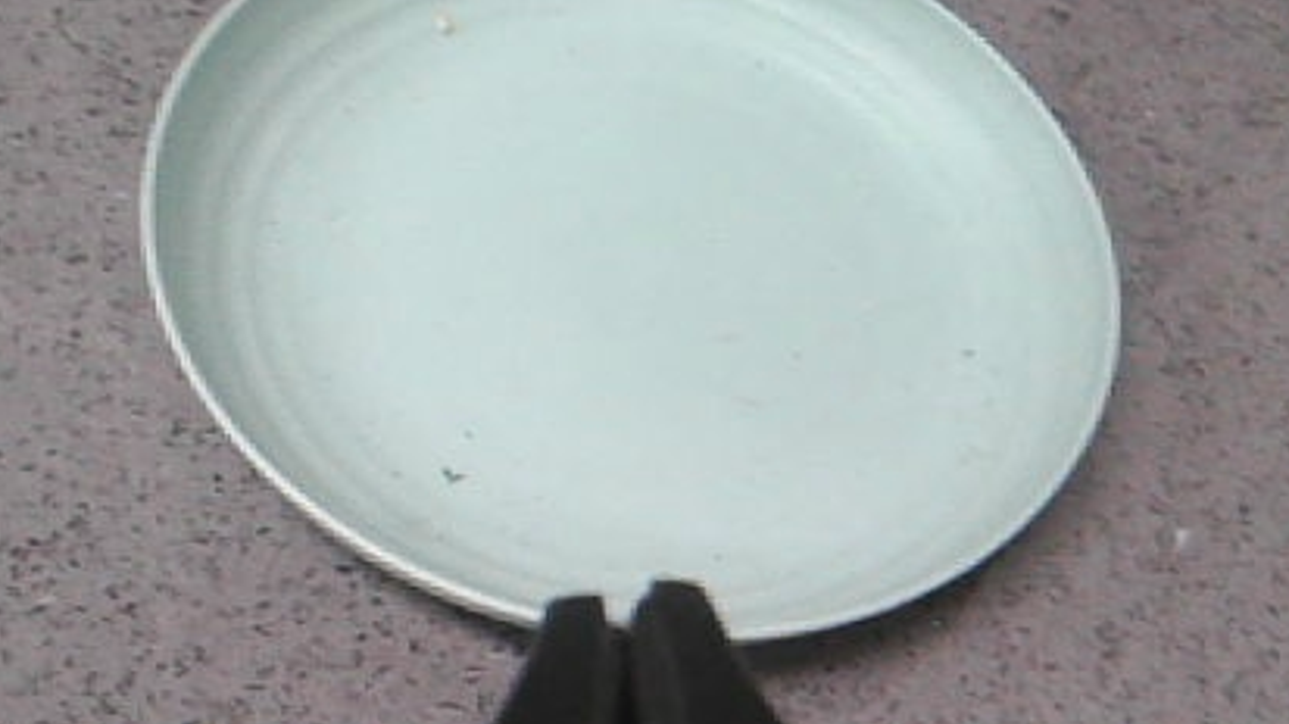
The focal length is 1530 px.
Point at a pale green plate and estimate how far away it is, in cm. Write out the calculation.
Position in the image: (613, 244)
Opposite edges: (144, 217), (1115, 298)
Span in the image = √((1115 − 144)² + (298 − 217)²) = 974 px
Physical span ≈ 19.7 cm
Depth = focal length × physical span / span in the image = 1530 × 19.7 / 974 = 30.9 cm
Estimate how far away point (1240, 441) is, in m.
0.341
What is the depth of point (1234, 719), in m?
0.298
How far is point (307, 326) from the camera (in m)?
0.311
